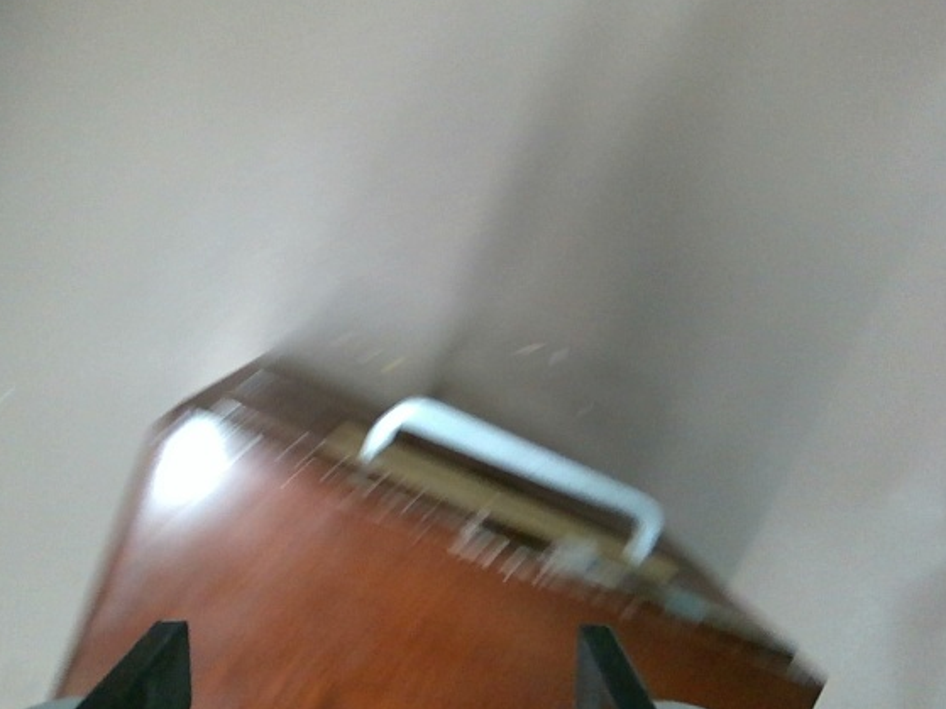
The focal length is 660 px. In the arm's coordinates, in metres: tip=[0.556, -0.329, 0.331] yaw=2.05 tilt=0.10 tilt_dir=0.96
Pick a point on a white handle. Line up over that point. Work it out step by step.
White handle: pixel (427, 418)
Spot straight below the gripper: (389, 451)
Offset right in the picture ~ 0.019 m
Offset up in the picture ~ 0.016 m
Picture right, in the arm's axes = (cos(yaw), sin(yaw)) = (cos(2.05), sin(2.05)) = (-0.461, 0.887)
Picture up, in the arm's axes = (-sin(yaw), cos(yaw)) = (-0.887, -0.461)
Move = offset right * picture right + offset up * picture up = 0.019 * (-0.461, 0.887) + 0.016 * (-0.887, -0.461) = (-0.023, 0.009) m
Goal = tip + move = (0.556, -0.329) + (-0.023, 0.009) = (0.533, -0.320) m
Length of the move = sqrt((-0.023)**2 + 0.009**2) = 0.025 m
Lined up already (within 0.02 m)? 0.025 >= 0.02, so no
